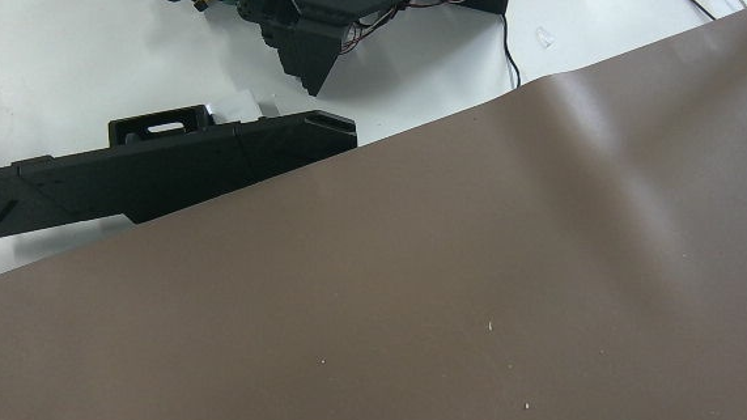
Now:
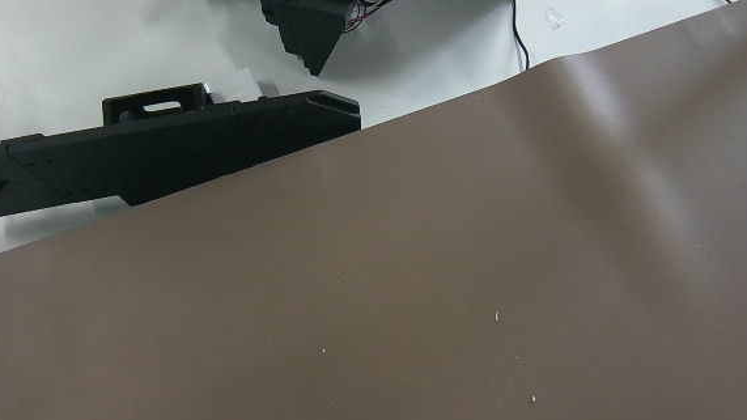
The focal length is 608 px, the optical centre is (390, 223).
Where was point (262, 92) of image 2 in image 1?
[262, 112]
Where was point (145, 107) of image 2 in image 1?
[150, 129]
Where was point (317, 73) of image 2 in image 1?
[315, 94]
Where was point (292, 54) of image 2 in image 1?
[291, 75]
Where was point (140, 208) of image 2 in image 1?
[144, 226]
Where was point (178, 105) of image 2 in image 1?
[181, 126]
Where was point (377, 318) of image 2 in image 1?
[374, 329]
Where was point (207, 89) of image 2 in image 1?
[209, 110]
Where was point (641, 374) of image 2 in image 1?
[632, 381]
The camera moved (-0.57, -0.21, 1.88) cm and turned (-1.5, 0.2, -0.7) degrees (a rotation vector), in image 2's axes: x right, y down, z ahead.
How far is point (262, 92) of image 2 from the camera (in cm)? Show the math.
Match in image 1: (262, 112)
Lens distortion: small
Corrected for the turn = (262, 112) rotated by (1.5, -0.2, 0.7) degrees = (261, 94)
Disparity in y = 94 - 92 = 2 px, too small to triangulate
Depth ≈ 68.6 cm
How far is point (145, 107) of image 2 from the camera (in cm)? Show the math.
Match in image 1: (150, 129)
Lens distortion: small
Corrected for the turn = (150, 129) rotated by (1.5, -0.2, 0.7) degrees = (148, 110)
Disparity in x = 148 - 145 = 3 px, too small to triangulate
Depth ≈ 66.5 cm
